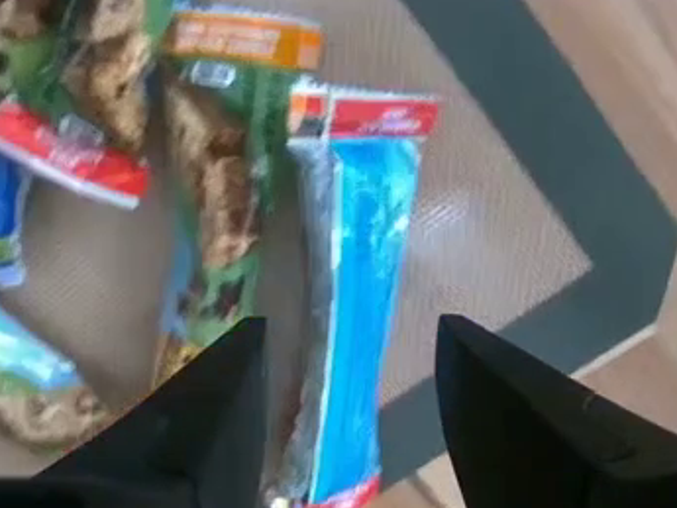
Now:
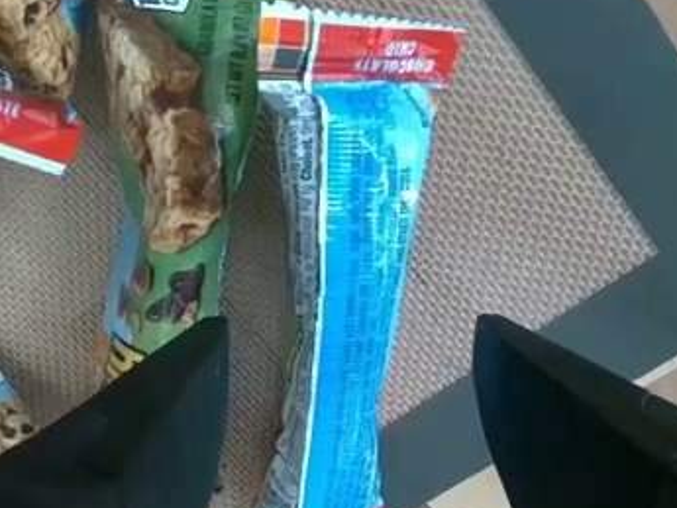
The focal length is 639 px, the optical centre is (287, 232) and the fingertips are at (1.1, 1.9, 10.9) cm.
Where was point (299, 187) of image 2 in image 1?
[317, 218]
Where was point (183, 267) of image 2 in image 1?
[229, 278]
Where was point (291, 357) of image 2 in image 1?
[308, 349]
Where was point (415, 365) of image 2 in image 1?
[405, 356]
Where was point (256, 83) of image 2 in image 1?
[285, 140]
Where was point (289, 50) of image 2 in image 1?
[311, 117]
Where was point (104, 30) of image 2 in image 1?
[170, 99]
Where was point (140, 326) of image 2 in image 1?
[194, 325]
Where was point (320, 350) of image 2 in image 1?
[333, 344]
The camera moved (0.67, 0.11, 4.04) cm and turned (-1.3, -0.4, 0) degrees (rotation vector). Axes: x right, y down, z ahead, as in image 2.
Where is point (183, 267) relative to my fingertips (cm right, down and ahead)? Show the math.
In image 1: (229, 278)
Lens distortion: small
With the camera's turn undone = (229, 278) rotated by (1.3, 0.4, 0) degrees = (234, 263)
Disparity in x = 234 - 183 = 51 px
Pixels from centre = 234 - 287 = -53 px
Depth = (focal length × move right - pixels from centre × move ahead) / disparity = (639 × 0.67 - (-53) × 4.04) / 51 = (428.13 - (-214.12)) / 51 = 642.25 / 51 = 12.6 cm
Right of the camera = (x - centre x) × depth / focal length = (183 - 287) × 12.6 / 639 = -2.1 cm
Down from the camera = (y - centre y) × depth / focal length = (267 - 232) × 12.6 / 639 = 0.7 cm
Offset = (right, down, depth) - fingertips = (-2.1, 0.7, 12.6) - (1.1, 1.9, 10.9) = (-3.2, -1.2, 1.7) cm
Would the fingertips close on that exact spot? no
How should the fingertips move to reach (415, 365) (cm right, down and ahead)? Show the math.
In image 1: (405, 356)
Lens distortion: small
With the camera's turn undone = (405, 356) rotated by (1.3, 0.4, 0) degrees = (409, 341)
Disparity in y = 341 - 365 = -24 px
Pixels from centre = 341 - 232 = 109 px
Depth = (focal length × move down - pixels from centre × move ahead) / disparity = (639 × 0.11 - 109 × 4.04) / (-24) = (70.29 - 440.36) / (-24) = -370.07 / (-24) = 15.4 cm
Right of the camera = (x - centre x) × depth / focal length = (415 - 287) × 15.4 / 639 = 3.1 cm
Down from the camera = (y - centre y) × depth / focal length = (365 - 232) × 15.4 / 639 = 3.2 cm
Offset = (right, down, depth) - fingertips = (3.1, 3.2, 15.4) - (1.1, 1.9, 10.9) = (2.0, 1.3, 4.5) cm
Would the fingertips close on that exact spot? no
